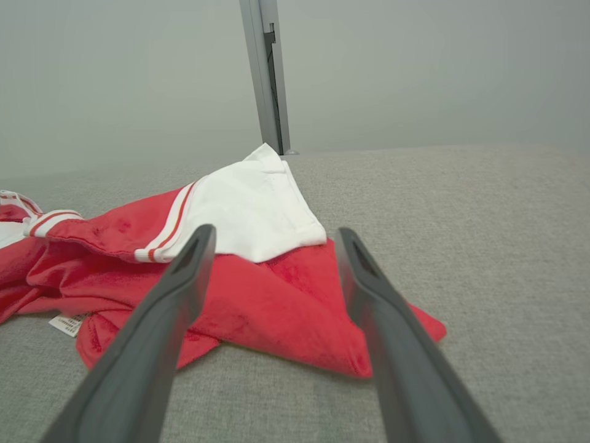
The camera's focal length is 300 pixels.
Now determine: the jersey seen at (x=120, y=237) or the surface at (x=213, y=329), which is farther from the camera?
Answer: jersey seen at (x=120, y=237)
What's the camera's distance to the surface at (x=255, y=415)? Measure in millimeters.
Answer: 147
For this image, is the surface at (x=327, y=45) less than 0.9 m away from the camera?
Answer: Yes
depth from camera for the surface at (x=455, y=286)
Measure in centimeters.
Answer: 19.7
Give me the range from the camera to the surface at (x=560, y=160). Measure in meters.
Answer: 0.332
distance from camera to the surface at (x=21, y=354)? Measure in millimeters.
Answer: 179
